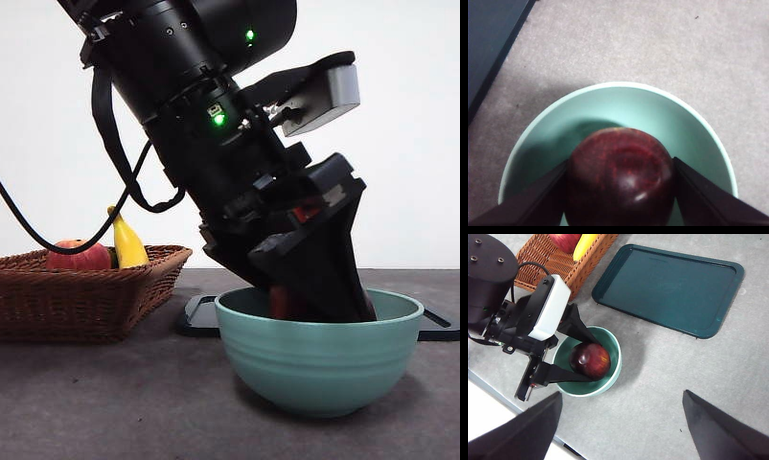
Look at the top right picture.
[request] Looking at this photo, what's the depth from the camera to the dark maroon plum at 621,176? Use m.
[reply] approximately 0.089 m
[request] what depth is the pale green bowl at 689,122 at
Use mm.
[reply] approximately 128 mm
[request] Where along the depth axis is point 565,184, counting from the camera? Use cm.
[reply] approximately 10.7 cm
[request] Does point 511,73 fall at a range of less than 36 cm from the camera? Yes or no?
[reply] yes
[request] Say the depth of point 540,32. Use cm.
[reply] approximately 19.4 cm
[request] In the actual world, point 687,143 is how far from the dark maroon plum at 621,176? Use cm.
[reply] approximately 6.5 cm
